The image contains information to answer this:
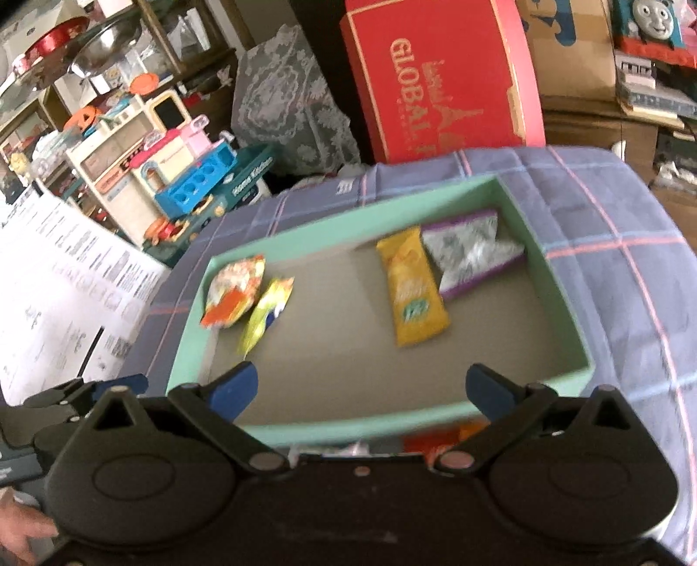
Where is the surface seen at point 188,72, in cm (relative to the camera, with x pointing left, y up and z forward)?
(64.9, 80.8, 88.9)

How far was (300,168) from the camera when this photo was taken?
1089mm

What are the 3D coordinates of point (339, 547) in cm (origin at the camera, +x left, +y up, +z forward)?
(0.3, -3.8, 3.6)

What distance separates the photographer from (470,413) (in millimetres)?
194

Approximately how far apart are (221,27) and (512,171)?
1345 mm

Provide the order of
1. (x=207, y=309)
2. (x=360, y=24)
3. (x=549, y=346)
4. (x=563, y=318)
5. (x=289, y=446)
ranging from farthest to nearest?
(x=360, y=24) > (x=207, y=309) > (x=289, y=446) > (x=549, y=346) > (x=563, y=318)

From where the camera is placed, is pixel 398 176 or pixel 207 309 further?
pixel 398 176

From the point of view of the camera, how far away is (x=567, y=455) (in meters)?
0.05

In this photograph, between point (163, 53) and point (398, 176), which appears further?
point (163, 53)

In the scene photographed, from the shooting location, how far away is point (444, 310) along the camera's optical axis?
28.6 centimetres

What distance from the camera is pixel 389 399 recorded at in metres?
0.26

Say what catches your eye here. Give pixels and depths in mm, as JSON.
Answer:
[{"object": "blue checked cloth", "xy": [610, 243], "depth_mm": 276}, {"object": "toy kitchen", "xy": [174, 175], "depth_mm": 823}]

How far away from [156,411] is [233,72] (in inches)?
56.49

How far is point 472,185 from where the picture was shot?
332 mm

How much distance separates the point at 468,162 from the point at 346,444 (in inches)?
16.54

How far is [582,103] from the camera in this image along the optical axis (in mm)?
467

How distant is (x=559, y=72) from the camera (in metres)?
0.45

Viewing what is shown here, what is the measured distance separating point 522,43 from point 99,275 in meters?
0.95
